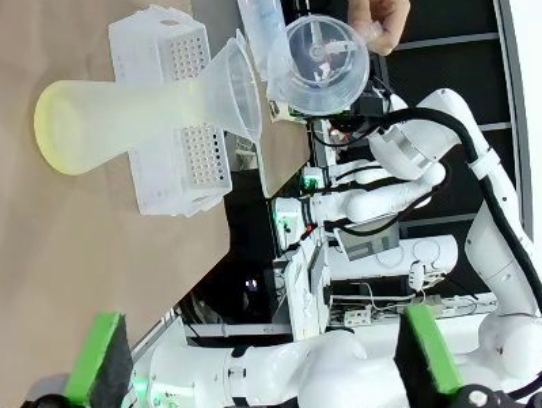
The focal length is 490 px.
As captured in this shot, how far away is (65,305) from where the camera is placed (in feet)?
1.576

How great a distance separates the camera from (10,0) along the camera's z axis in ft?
1.387

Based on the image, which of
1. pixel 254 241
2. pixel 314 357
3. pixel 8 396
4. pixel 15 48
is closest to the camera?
pixel 8 396

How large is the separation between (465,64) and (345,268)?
2498 mm

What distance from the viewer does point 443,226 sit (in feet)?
15.047

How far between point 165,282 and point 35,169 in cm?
30.5

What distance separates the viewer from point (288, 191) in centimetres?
223.3

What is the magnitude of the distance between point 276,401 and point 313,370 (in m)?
0.116

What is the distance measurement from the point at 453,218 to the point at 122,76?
4378mm

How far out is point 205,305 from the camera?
8.010ft

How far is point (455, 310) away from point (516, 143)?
1741 millimetres

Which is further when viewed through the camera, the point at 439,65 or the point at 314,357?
the point at 439,65

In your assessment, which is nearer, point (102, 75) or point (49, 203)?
point (49, 203)

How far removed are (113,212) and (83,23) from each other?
243 millimetres

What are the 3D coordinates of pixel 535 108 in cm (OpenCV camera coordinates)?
(240.0, -84.6, 395.1)

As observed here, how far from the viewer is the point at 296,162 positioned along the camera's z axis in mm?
2447

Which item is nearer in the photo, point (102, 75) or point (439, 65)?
point (102, 75)

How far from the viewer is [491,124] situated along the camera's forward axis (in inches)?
169.84

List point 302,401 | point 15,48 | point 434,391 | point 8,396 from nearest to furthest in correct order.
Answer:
point 434,391
point 8,396
point 15,48
point 302,401

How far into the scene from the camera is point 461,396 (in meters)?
0.103

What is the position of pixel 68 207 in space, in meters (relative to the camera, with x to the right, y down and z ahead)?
(-0.221, 0.005, 0.507)

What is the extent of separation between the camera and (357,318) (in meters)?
4.730

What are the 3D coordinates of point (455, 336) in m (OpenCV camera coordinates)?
(1.757, 1.271, 4.358)
